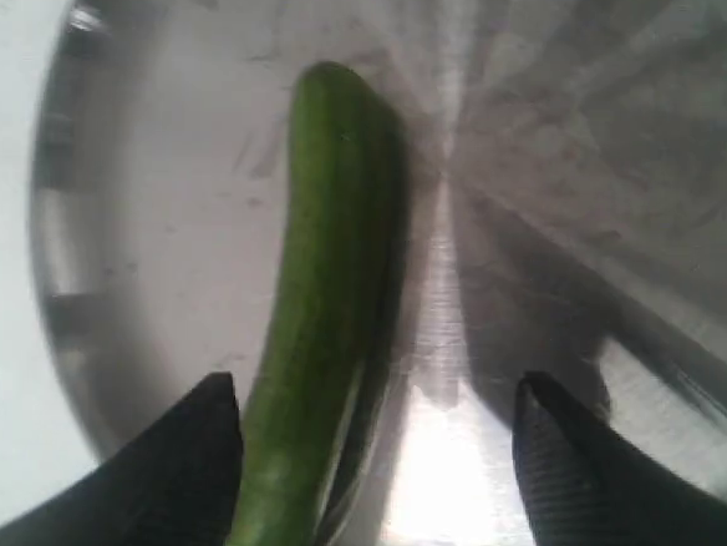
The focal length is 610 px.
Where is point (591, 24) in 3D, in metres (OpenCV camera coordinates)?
(0.057, -0.062, 0.152)

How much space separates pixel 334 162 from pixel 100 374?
95 mm

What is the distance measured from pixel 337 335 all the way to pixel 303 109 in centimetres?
5.8

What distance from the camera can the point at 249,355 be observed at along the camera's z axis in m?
0.17

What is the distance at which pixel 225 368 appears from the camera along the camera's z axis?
0.18m

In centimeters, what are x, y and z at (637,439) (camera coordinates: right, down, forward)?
(6.8, 4.1, 15.3)

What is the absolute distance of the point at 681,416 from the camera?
15.0 centimetres

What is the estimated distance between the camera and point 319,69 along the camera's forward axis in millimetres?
158

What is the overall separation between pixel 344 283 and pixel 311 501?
0.05 m

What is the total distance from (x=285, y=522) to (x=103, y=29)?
6.07 inches

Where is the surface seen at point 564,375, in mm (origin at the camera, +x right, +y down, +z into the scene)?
(50, 26, 154)

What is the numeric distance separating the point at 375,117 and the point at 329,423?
3.06 inches

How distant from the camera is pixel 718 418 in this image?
0.15m

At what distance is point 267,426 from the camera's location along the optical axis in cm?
14.5

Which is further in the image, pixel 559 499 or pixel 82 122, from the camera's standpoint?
pixel 82 122

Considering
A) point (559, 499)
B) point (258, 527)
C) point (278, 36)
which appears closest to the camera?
point (559, 499)

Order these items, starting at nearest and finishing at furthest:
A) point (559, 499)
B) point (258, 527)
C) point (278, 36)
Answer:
point (559, 499) < point (258, 527) < point (278, 36)

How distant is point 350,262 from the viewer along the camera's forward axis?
149 millimetres

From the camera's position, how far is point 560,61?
154mm

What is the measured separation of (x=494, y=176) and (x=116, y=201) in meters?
0.11

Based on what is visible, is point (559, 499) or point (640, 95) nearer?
point (559, 499)

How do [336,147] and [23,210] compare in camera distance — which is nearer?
[336,147]

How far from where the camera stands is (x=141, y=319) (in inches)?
7.24
